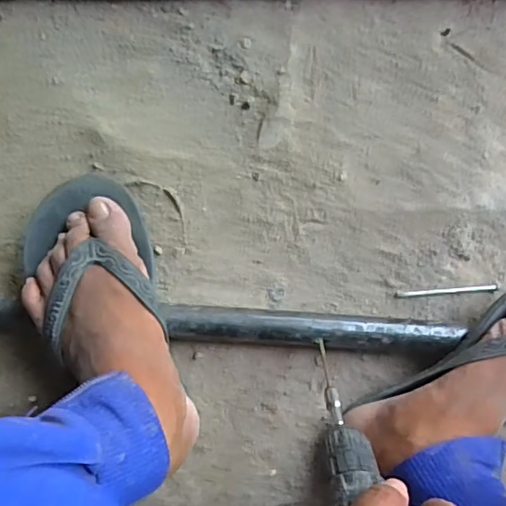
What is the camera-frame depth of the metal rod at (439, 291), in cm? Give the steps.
Edges: (393, 295), (499, 288)
Physical size parallel to the image plane ≈ 10.1 cm
Size in pixels = √((499 - 393)² + (295 - 288)²) = 106 px
Focal length ≈ 570 px
Distance = focal length · physical size / size in pixels = 570 · 10.1 / 106 = 54.3 cm
